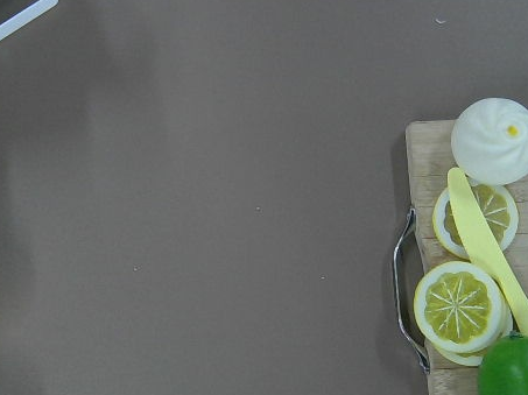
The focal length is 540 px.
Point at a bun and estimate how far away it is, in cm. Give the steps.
Position in the image: (497, 139)
Endpoints: (497, 98), (497, 185)
Size in the image = 185 − 98 = 87 px
Actual size ≈ 5.8 cm
Depth = focal length × actual size ÷ size in the image = 540 × 5.8 ÷ 87 = 36.0 cm
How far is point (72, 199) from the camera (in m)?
0.411
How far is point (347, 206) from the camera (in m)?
0.401
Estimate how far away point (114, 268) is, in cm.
40.2
